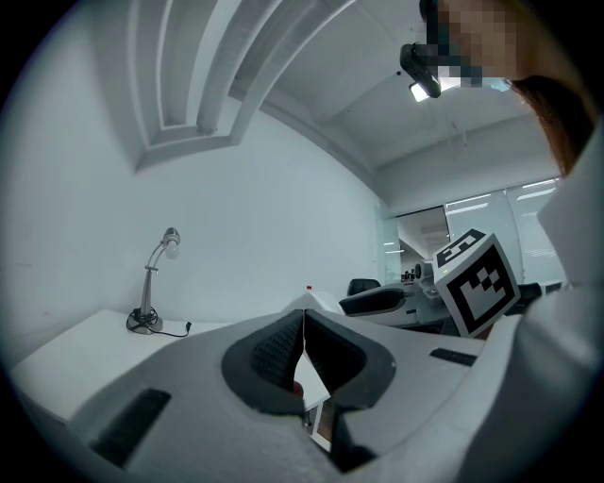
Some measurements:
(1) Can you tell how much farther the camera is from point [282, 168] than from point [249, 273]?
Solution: 0.24 m
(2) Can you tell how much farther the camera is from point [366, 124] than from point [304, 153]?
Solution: 0.59 m
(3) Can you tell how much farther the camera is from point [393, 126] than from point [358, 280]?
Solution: 0.37 m
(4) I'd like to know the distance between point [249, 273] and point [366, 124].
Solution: 2.67 m
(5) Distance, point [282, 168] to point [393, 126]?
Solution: 2.23 m
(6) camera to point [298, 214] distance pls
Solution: 1.06 m
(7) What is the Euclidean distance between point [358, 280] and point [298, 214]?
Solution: 0.90 m
